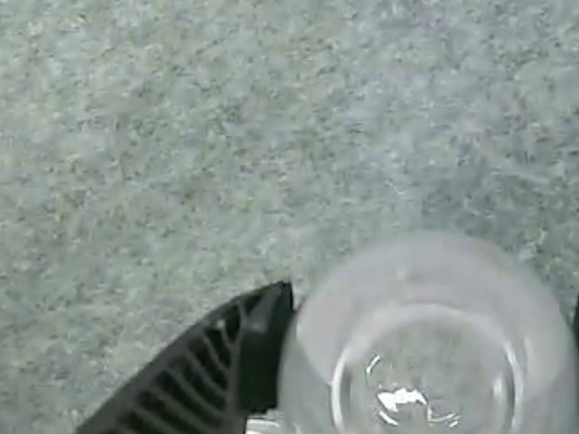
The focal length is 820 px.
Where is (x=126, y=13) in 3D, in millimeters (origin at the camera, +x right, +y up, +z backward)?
(-68, 86, -355)

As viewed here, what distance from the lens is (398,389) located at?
0.120 meters

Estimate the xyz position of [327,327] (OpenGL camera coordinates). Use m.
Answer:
(0.006, -0.017, -0.126)

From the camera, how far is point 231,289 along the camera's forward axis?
0.916ft

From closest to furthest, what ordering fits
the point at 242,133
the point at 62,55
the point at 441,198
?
the point at 441,198 → the point at 242,133 → the point at 62,55

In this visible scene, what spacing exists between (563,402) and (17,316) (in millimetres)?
230

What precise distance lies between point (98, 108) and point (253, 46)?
0.066 meters

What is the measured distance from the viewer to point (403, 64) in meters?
0.297

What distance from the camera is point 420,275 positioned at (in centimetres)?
12.5

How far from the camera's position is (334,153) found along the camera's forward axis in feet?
0.950

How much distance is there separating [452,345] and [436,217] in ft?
0.489

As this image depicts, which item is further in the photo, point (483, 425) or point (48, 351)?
point (48, 351)

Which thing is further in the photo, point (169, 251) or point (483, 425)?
point (169, 251)

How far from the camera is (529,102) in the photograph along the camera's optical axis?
27.3 cm

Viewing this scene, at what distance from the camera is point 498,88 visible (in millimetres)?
279

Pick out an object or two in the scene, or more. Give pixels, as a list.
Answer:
- uncapped clear bottle (431,380)

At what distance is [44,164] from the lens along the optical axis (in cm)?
33.1

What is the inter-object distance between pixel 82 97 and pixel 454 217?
16.4cm
